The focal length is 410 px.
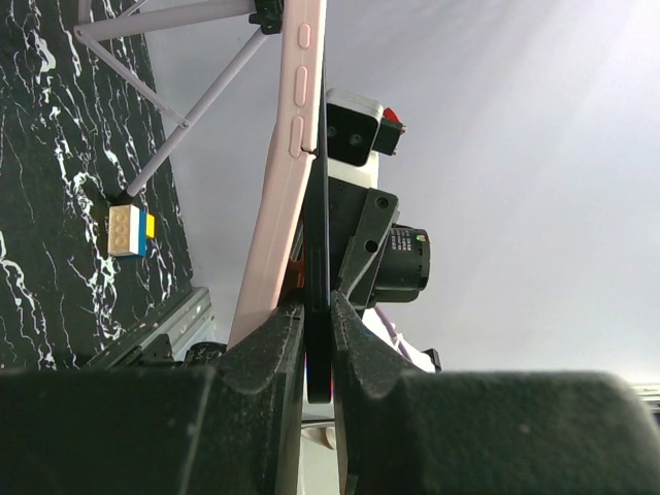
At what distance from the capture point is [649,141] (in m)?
0.669

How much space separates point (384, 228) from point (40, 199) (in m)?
0.377

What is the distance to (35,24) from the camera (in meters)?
0.437

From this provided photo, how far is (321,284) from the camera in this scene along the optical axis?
12.4 cm

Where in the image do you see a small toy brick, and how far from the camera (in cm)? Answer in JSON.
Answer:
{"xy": [129, 229], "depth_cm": 52.8}

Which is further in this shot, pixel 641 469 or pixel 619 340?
pixel 619 340

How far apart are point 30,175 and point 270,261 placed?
41.5 centimetres

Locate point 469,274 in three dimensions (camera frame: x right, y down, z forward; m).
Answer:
(0.278, 0.045, 0.761)

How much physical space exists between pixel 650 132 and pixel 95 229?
2.832ft

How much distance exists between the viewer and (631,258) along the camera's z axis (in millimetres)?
726

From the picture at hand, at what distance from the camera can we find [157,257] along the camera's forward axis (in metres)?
0.651

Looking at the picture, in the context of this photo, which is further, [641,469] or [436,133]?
[436,133]

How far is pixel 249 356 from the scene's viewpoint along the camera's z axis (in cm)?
8.5

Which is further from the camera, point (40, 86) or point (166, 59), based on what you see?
point (166, 59)

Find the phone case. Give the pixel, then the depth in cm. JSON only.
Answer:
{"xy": [282, 196], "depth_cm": 11.7}

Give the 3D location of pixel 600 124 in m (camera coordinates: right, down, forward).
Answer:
(0.466, -0.212, 0.668)

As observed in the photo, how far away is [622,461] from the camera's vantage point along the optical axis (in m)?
0.030

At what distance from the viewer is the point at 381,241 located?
0.819 ft

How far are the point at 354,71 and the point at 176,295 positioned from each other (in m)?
0.496
